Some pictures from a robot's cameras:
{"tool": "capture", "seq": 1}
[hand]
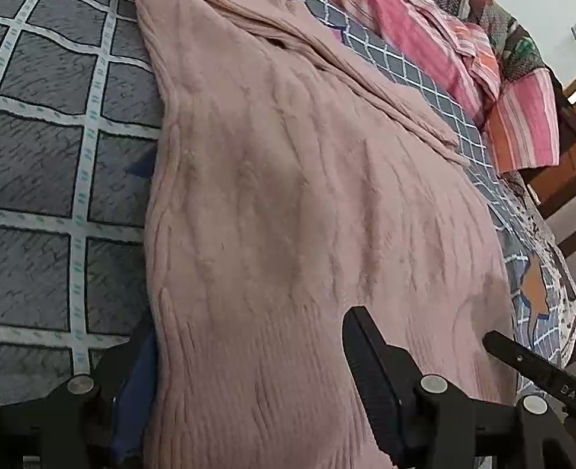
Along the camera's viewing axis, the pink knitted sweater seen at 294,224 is 13.8 cm out.
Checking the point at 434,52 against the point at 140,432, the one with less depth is the point at 140,432.
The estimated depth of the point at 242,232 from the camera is 12.6 cm.
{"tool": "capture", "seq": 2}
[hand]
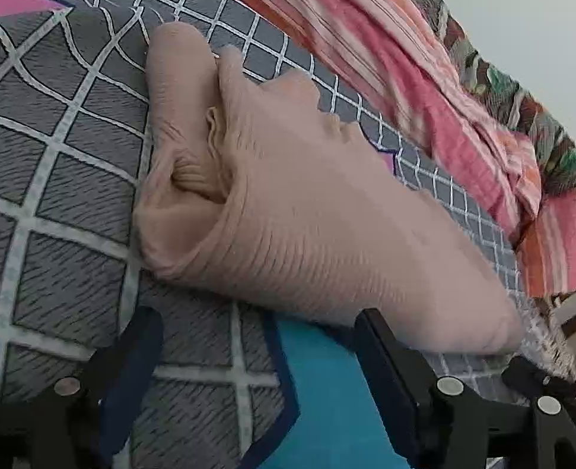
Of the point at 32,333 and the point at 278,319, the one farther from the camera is the point at 278,319.
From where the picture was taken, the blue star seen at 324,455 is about 13.1 cm away.
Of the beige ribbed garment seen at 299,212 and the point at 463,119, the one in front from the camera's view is the beige ribbed garment seen at 299,212.
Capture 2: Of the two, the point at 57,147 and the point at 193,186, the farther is the point at 193,186.
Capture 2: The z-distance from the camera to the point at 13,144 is 10.5 cm.
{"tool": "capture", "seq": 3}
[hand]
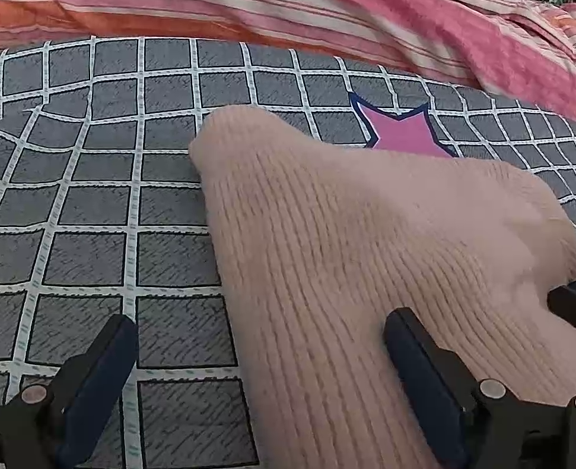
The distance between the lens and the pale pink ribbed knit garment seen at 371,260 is 13.3 cm.
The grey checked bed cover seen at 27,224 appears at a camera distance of 15.0 cm.
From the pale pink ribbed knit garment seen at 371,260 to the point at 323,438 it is 6.6 cm.
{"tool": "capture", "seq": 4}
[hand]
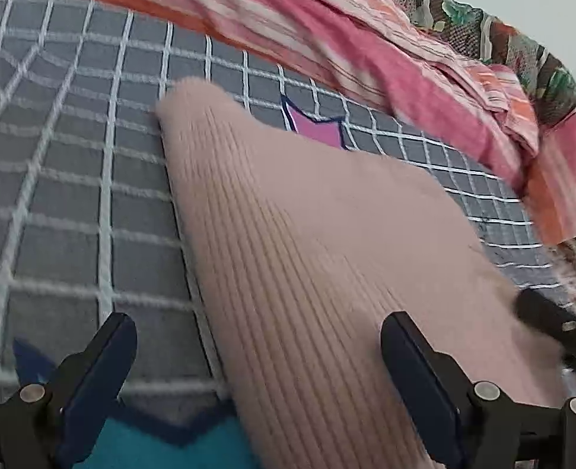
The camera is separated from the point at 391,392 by 10.8 cm.
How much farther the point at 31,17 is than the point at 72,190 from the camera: 6.7 cm.
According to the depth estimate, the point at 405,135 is 45.1 cm from the camera.
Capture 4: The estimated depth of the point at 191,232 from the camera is 17.1 cm.
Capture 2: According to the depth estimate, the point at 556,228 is 62.6 cm from the camera.
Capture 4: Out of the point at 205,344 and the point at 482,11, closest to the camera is the point at 205,344.
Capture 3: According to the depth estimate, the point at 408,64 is 33.9 cm from the camera.
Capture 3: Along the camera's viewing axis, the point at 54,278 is 13.3 cm out.
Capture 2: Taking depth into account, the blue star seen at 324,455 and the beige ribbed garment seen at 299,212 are 10.2 cm apart.
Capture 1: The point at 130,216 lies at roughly 11.7 cm from the camera.
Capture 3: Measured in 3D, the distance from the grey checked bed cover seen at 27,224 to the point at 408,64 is 36.5 cm.
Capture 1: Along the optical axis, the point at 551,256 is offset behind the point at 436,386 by 54.0 cm.
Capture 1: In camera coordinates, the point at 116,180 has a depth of 11.6 cm.
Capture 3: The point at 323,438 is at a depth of 9.1 cm.
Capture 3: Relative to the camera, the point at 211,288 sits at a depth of 14.9 cm.
